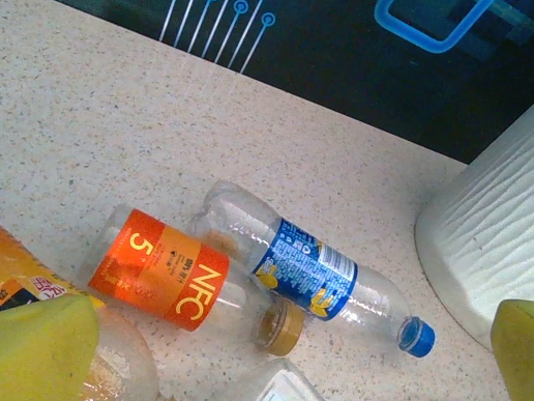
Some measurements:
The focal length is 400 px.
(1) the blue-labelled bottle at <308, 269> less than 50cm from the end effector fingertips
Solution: Yes.
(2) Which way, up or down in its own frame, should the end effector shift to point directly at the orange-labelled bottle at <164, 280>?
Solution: You'd move down.
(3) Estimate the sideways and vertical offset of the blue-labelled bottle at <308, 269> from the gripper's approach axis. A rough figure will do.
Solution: Move the gripper 1cm to the right and 14cm down.
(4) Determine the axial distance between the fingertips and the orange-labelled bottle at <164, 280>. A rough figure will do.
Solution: 13cm.
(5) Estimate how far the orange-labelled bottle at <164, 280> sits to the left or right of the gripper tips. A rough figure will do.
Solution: About 8cm to the left.
